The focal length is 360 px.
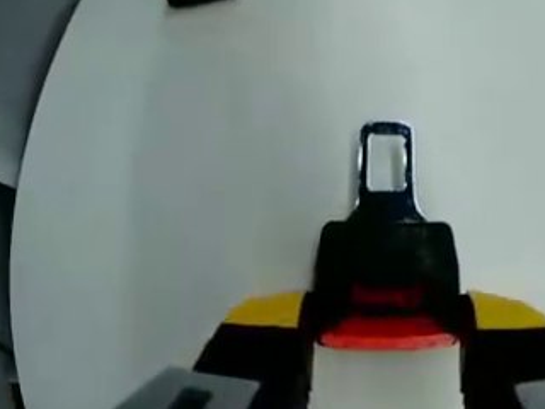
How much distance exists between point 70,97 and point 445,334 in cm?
24.8

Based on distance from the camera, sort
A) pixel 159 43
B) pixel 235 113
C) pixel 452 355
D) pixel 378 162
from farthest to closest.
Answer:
pixel 159 43 → pixel 235 113 → pixel 378 162 → pixel 452 355

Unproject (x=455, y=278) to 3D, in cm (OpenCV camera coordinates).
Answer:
(6.2, 2.8, 11.3)

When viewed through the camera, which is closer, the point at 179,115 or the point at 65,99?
the point at 179,115

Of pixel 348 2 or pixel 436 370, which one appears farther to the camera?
pixel 348 2

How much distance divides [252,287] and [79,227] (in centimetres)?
10.7

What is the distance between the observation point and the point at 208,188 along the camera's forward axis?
6.54 inches

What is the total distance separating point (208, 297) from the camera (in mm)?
154

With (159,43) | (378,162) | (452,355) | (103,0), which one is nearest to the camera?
(452,355)

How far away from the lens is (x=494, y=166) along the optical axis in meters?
0.134

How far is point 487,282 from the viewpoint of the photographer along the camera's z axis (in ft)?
0.408

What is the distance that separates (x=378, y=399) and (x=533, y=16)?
215mm

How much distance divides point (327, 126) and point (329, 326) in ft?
0.287

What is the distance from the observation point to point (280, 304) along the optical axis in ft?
0.346

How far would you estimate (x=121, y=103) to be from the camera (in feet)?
0.642

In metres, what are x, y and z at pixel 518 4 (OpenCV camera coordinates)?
(0.138, -0.114, 0.148)

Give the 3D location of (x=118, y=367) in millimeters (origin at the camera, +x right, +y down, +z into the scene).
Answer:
(-82, 82, 157)

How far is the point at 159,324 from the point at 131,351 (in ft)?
0.077

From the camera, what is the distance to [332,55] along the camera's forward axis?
0.552 ft

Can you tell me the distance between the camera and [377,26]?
0.546 feet

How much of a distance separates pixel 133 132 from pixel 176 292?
0.288 feet

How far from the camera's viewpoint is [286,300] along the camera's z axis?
108 mm

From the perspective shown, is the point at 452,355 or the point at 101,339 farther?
the point at 101,339
